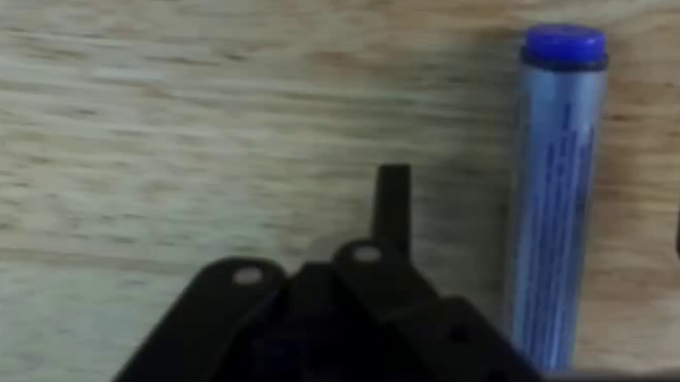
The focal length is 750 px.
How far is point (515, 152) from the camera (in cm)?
16.7
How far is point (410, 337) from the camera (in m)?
0.094
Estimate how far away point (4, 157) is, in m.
0.177
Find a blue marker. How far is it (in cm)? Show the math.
Position in the image: (563, 52)
Endpoints: (512, 195), (588, 200)
Span in pixels = √((588 − 512)² + (200 − 195)²) = 76 px
True span ≈ 1.7 cm
Depth = focal length × true span ÷ span in pixels = 750 × 1.7 ÷ 76 = 16.8 cm
